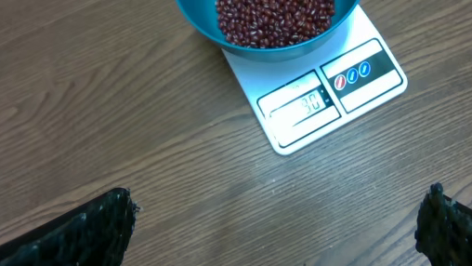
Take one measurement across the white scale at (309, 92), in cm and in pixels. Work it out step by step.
Physical size ≈ 15.1 cm
Edge pixels: (251, 105), (381, 36)
Apparent size = √((381 − 251)² + (105 − 36)²) = 147 px
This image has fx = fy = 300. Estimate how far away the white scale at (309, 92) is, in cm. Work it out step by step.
Depth = focal length × physical size / apparent size = 300 × 15.1 / 147 = 30.8 cm
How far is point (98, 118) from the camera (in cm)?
33.2
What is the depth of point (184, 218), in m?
0.295
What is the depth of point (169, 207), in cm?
29.9
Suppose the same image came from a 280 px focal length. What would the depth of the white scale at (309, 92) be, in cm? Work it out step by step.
Depth = focal length × physical size / apparent size = 280 × 15.1 / 147 = 28.8 cm
